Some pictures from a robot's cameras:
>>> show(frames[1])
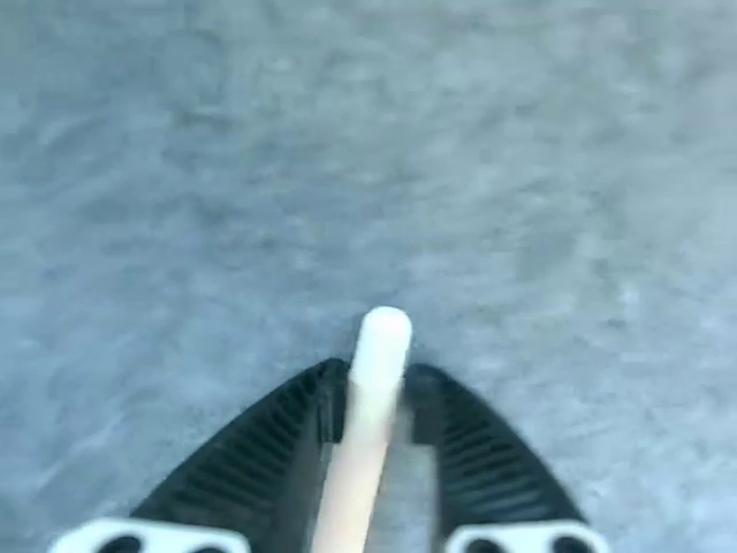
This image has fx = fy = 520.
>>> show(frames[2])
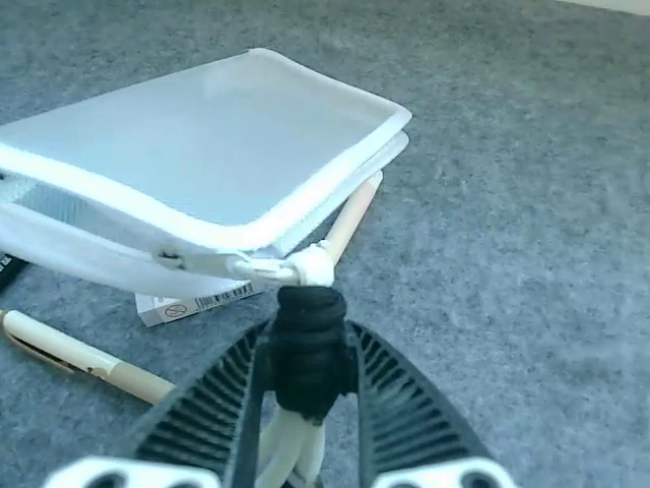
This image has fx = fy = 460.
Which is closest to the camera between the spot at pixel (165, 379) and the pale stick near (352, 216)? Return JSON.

{"answer": "spot at pixel (165, 379)"}

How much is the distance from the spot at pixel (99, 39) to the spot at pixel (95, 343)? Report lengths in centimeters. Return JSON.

{"answer_cm": 26.8}

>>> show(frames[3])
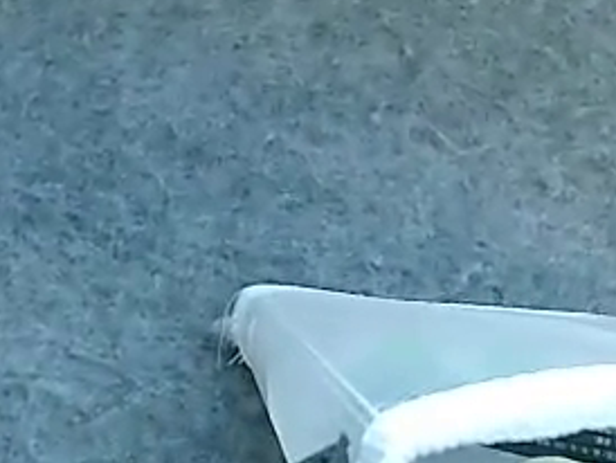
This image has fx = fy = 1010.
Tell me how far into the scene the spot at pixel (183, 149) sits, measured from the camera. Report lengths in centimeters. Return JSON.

{"answer_cm": 33.3}

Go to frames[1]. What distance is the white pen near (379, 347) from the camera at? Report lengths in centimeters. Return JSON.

{"answer_cm": 11.7}

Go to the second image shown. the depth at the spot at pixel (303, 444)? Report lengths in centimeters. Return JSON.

{"answer_cm": 12.3}

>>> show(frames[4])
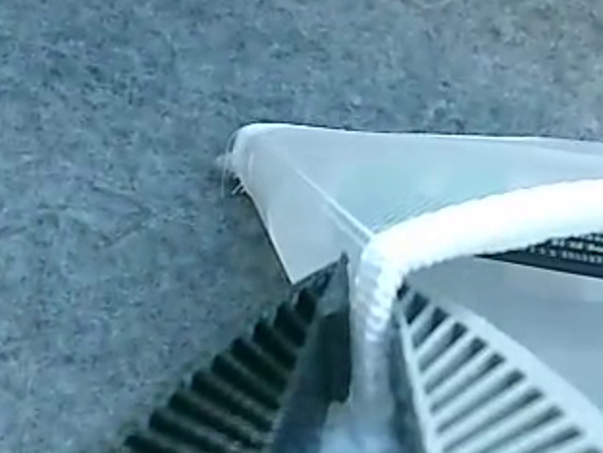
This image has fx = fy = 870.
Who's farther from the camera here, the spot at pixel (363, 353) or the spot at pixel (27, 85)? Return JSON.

{"answer": "spot at pixel (27, 85)"}

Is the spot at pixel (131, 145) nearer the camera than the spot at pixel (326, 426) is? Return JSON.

{"answer": false}

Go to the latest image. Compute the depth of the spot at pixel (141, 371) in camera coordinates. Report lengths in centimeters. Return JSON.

{"answer_cm": 30.2}

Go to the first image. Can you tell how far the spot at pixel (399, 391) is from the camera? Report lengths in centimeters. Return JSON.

{"answer_cm": 11.6}

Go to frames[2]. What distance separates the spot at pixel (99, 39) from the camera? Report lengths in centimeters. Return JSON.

{"answer_cm": 36.5}

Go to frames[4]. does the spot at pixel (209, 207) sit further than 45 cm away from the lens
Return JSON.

{"answer": false}

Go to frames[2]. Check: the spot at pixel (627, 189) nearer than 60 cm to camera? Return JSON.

{"answer": true}

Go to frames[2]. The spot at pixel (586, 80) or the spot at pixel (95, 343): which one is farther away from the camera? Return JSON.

{"answer": "spot at pixel (586, 80)"}

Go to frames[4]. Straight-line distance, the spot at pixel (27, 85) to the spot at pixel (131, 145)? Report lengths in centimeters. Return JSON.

{"answer_cm": 4.2}

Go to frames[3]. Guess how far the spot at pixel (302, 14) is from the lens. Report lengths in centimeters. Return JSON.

{"answer_cm": 35.3}

